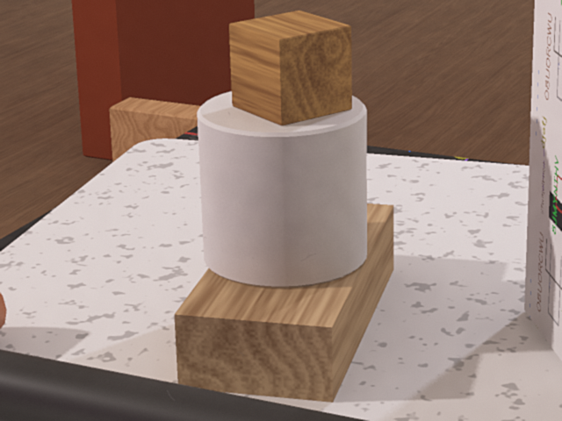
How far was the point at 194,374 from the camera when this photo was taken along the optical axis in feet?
1.817

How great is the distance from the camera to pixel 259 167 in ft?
1.804

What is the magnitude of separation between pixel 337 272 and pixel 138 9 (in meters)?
2.383

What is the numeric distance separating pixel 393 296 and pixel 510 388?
0.092m

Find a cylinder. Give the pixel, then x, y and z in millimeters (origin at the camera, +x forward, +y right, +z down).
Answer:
[283,196], at (553, 1, -5)

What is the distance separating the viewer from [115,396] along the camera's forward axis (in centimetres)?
50.3

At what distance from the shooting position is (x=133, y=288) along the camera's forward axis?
64.3cm

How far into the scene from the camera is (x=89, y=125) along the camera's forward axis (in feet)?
9.667

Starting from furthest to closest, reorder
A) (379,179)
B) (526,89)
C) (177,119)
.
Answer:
(526,89) > (177,119) > (379,179)

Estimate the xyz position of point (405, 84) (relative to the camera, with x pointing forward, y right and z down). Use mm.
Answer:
(3395, 274, -278)

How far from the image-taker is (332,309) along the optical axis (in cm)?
54.8

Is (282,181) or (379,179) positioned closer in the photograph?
(282,181)

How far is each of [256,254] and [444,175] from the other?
8.86 inches

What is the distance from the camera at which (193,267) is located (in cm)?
66.3

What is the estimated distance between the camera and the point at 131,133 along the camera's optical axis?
8.475ft

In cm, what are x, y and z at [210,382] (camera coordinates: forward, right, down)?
(55.4, -2.5, 6.2)

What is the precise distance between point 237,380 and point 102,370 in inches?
2.24
